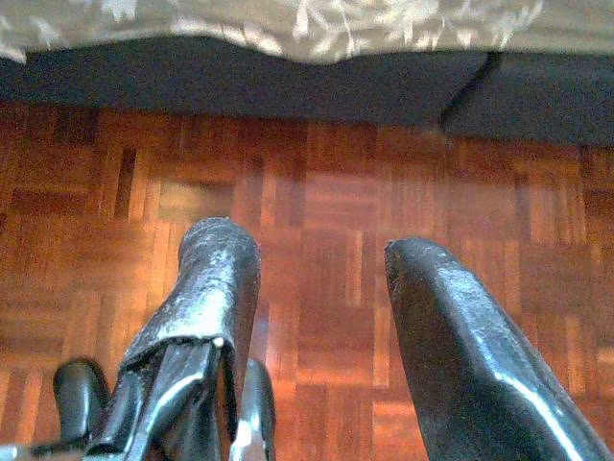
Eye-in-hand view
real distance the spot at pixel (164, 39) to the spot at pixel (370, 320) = 0.540 m
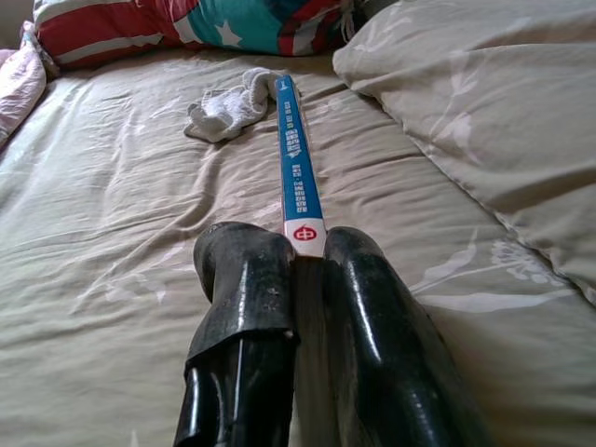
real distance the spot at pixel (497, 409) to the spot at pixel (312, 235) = 0.185 m
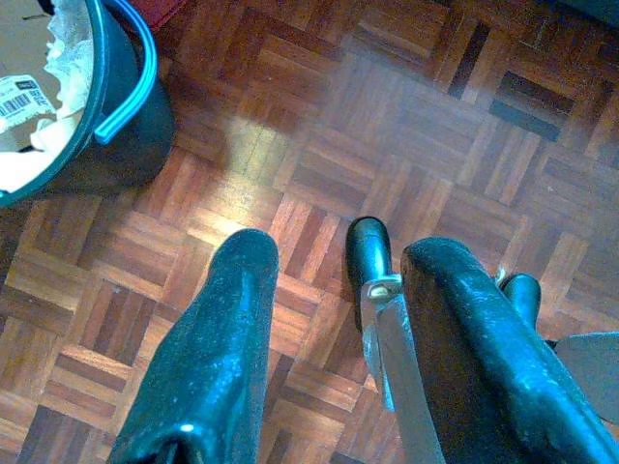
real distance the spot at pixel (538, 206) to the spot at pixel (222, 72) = 0.571 m
